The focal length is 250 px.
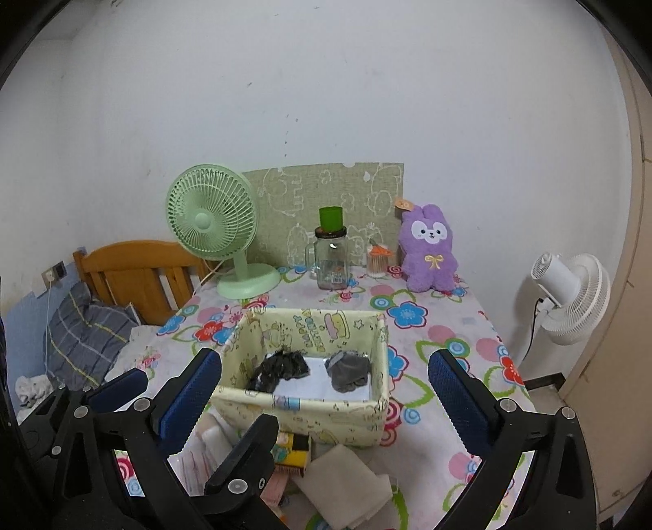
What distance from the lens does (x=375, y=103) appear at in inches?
20.02

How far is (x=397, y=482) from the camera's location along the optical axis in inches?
7.98

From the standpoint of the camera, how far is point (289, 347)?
0.377m

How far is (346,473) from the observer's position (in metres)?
0.205

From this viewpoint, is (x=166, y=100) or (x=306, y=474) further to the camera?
(x=166, y=100)

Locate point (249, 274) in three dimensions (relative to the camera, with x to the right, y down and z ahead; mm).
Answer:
(-200, -14, 654)

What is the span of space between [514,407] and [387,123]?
2.128 ft

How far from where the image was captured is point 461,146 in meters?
0.522

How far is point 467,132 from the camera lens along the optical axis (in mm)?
500

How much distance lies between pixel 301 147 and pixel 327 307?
41.0 centimetres

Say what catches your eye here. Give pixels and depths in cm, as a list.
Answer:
- folded beige cloth (346, 485): 19.1 cm
- worktop (444, 322): 44.9 cm
- yellow fabric bin (310, 412): 22.0 cm

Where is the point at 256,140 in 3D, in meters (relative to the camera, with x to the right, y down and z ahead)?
(-0.183, -0.376, 0.585)

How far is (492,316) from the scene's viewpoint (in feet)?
2.405

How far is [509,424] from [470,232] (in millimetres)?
701

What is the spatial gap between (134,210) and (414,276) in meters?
0.957

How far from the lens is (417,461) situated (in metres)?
0.221

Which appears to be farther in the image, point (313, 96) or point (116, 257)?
point (116, 257)

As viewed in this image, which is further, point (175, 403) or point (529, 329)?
point (529, 329)
